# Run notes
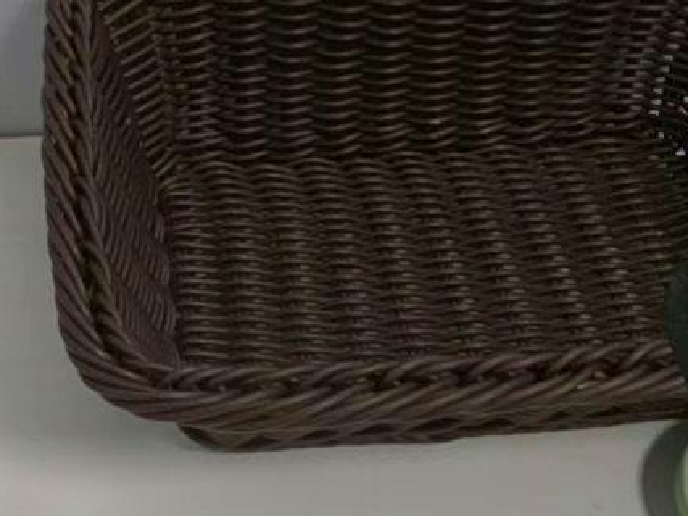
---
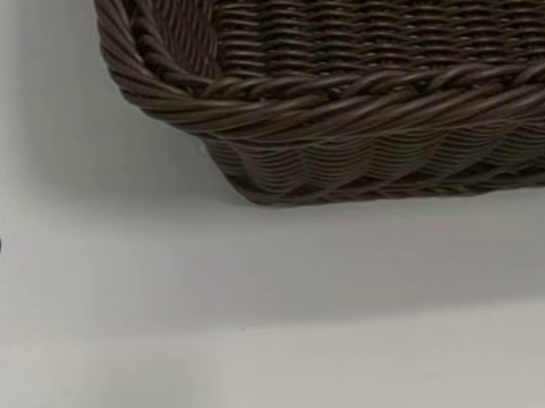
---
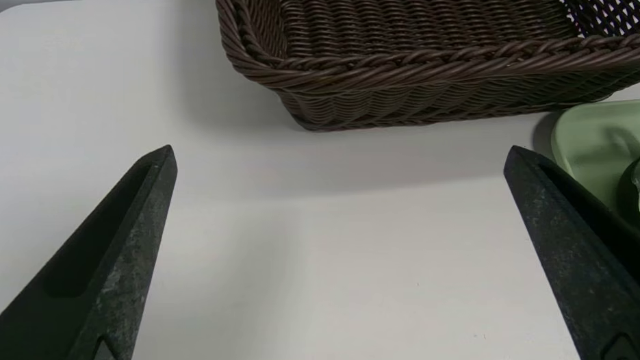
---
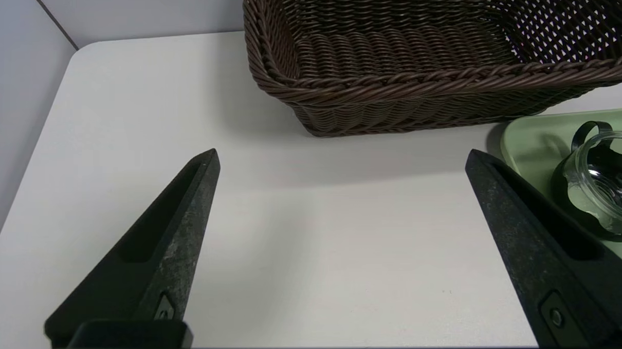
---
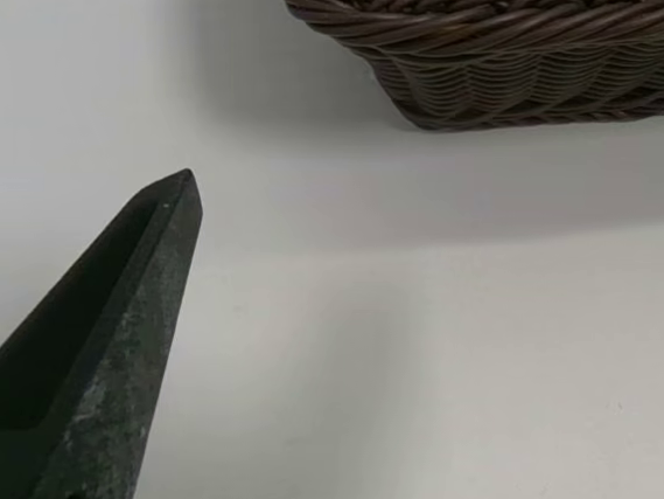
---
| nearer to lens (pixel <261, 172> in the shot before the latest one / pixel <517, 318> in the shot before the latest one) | pixel <517, 318> in the shot before the latest one |
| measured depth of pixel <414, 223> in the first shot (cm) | 43 |
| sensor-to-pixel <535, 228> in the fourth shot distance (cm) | 8 |
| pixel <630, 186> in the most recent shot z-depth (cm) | 27 |
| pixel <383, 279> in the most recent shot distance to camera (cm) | 27 |
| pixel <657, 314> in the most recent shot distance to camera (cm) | 25 |
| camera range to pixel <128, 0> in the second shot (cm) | 25 |
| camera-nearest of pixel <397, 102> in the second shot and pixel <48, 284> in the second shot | pixel <397, 102> in the second shot |
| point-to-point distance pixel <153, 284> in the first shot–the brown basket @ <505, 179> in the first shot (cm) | 16 |
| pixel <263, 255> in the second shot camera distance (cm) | 32 |
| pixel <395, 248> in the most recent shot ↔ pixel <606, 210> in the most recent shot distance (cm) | 8 |
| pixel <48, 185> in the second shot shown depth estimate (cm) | 33 |
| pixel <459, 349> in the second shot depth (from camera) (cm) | 29 |
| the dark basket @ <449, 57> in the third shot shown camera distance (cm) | 22 |
